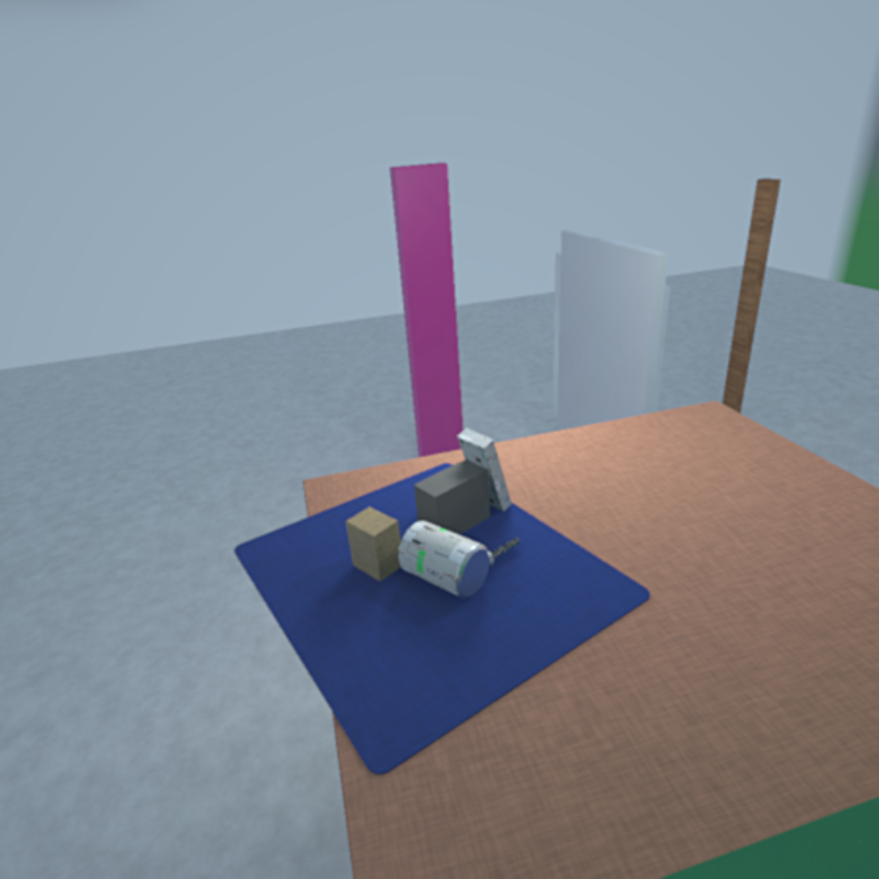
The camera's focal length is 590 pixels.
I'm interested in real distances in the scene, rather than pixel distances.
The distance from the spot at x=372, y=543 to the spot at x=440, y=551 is 9.8 cm.
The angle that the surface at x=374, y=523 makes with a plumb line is 89 deg.
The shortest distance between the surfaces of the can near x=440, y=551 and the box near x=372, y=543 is 1.5 cm.
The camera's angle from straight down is 63 deg.
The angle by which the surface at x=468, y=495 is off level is 90 deg.
